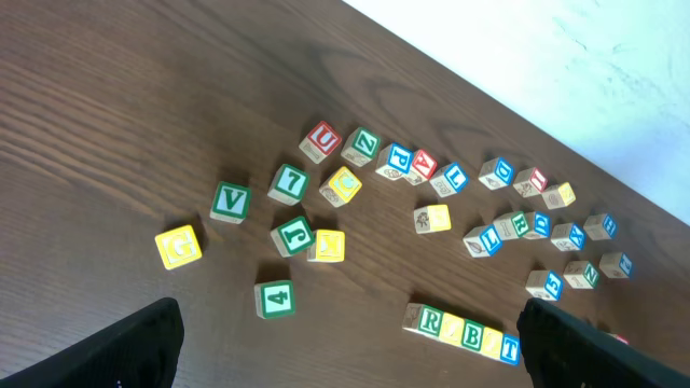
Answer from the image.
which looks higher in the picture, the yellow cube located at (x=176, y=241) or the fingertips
the yellow cube located at (x=176, y=241)
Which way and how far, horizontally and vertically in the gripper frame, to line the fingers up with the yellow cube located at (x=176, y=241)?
14.6 cm left, then 9.5 cm down
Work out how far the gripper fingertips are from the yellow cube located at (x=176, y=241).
24.9 cm
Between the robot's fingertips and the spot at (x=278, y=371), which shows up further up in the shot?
the robot's fingertips
